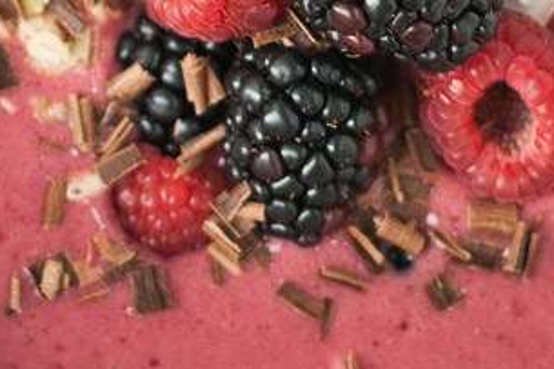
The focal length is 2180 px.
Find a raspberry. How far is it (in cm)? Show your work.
Location: (509, 111)
Edge pixels: (480, 193), (542, 26)
Size in the image = √((542 - 480)² + (193 - 26)²) = 178 px
Actual size ≈ 2.1 cm
Depth = focal length · actual size / size in the image = 2180 · 2.1 / 178 = 25.7 cm
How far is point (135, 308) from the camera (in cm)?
26.7
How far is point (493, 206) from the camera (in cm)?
26.5
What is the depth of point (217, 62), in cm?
26.6
